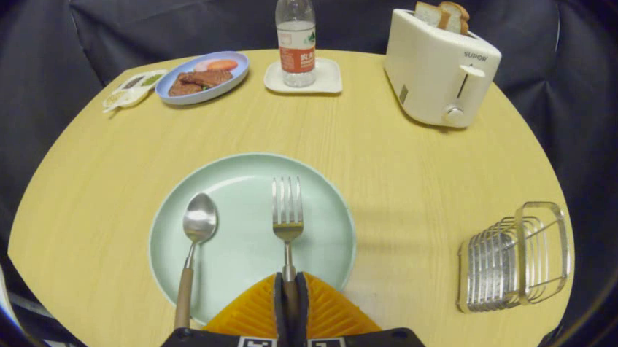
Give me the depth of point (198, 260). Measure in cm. 20.0
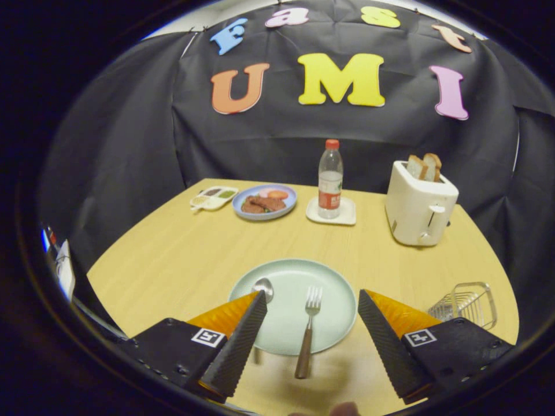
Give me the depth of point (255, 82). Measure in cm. 65.9
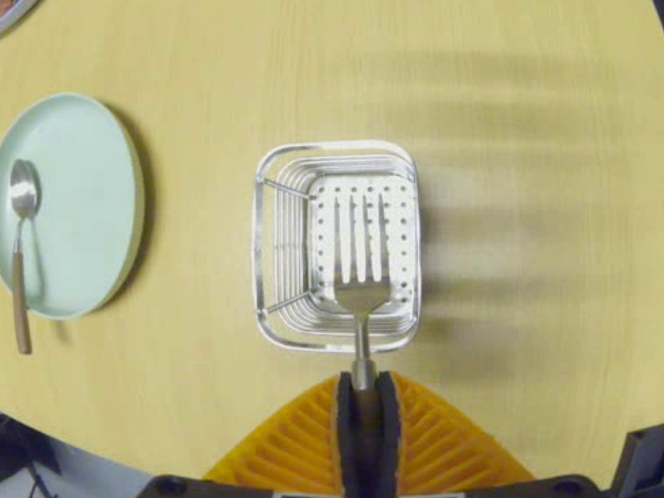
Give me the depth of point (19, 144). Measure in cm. 33.5
